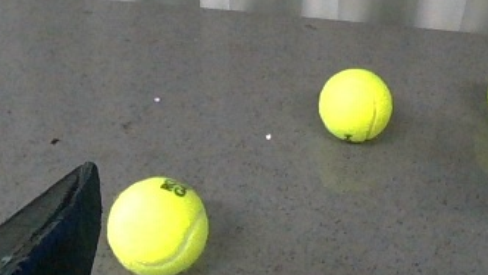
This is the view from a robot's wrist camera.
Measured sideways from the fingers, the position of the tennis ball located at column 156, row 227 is 3.6 inches left.
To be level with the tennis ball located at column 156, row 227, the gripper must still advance 8.0 inches.
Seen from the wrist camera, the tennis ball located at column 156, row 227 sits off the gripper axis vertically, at 8.4 inches down.
